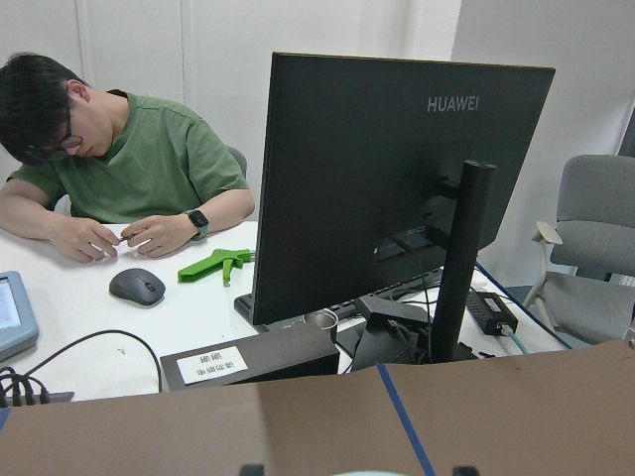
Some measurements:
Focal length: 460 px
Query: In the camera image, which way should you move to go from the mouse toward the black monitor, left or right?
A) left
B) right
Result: B
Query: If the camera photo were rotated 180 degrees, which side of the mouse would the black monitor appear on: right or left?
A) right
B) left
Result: B
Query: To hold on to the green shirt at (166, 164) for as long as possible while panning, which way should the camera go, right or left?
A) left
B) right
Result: A
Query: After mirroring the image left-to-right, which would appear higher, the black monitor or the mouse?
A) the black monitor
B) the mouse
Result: A
